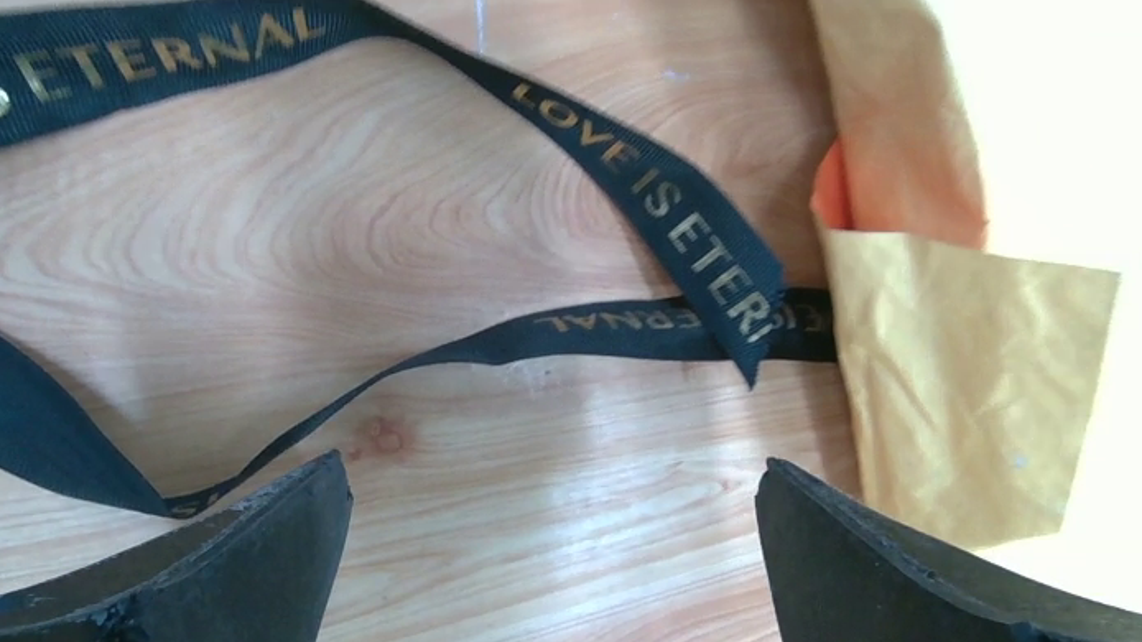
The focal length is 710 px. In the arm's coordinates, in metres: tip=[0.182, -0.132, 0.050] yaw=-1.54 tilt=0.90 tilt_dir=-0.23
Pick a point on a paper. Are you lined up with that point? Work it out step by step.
Paper: pixel (1019, 188)
Going straight down, the gripper lands at: (503, 448)
Error right in the picture ~ 0.103 m
Error up in the picture ~ 0.065 m
Picture right, in the arm's axes = (cos(yaw), sin(yaw)) = (cos(-1.54), sin(-1.54)) = (0.031, -1.000)
Picture up, in the arm's axes = (-sin(yaw), cos(yaw)) = (1.000, 0.031)
Move = error right * picture right + error up * picture up = 0.103 * (0.031, -1.000) + 0.065 * (1.000, 0.031) = (0.068, -0.101) m
Goal = tip + move = (0.182, -0.132) + (0.068, -0.101) = (0.250, -0.233) m
Distance to move = sqrt(0.068**2 + (-0.101)**2) = 0.122 m
Lined up (within 0.02 m)? 0.122 >= 0.02, so no
